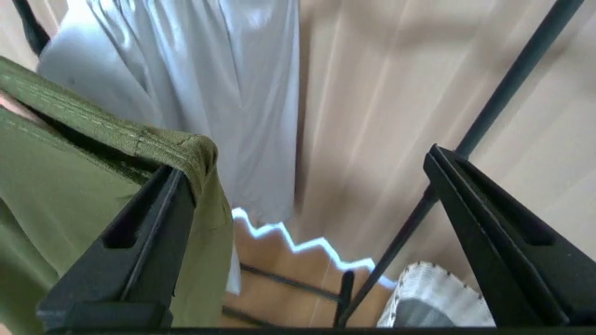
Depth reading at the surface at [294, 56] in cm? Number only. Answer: 57.4
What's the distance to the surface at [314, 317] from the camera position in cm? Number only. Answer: 99.7
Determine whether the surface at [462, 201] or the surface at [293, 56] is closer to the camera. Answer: surface at [462, 201]
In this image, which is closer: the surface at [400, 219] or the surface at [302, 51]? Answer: surface at [302, 51]
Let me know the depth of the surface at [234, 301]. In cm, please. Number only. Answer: 100.3
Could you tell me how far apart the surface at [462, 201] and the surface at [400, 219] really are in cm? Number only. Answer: 82.4
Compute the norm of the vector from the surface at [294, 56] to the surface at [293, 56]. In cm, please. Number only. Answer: 0.2
